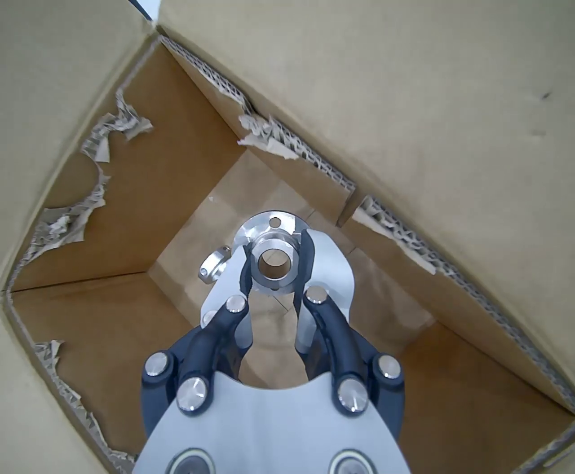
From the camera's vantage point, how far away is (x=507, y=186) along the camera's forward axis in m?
0.068

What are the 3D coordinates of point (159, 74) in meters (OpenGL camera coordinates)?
(-0.077, 0.101, -0.129)

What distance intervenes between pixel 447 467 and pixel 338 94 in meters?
0.223

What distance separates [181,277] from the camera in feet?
0.950

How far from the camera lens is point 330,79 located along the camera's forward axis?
8.9 centimetres

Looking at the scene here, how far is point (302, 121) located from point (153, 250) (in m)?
0.250

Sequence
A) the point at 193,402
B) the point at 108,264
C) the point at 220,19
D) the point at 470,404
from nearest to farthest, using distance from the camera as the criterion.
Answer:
the point at 193,402, the point at 220,19, the point at 470,404, the point at 108,264

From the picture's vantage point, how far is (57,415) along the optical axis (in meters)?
0.140

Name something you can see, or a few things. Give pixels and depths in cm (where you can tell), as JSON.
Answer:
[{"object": "silver metal flange", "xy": [269, 223], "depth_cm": 12.8}, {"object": "small metal ring", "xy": [214, 266]}]

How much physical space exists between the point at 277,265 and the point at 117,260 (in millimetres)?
198

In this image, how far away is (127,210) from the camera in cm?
18.9

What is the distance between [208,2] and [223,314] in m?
0.157

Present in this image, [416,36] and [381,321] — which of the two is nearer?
[416,36]

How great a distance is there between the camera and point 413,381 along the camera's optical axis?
197 mm

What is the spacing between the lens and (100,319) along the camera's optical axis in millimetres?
209

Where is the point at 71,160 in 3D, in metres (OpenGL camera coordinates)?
(-0.133, 0.048, -0.129)

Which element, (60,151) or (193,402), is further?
(60,151)

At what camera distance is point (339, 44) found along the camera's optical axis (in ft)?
0.271
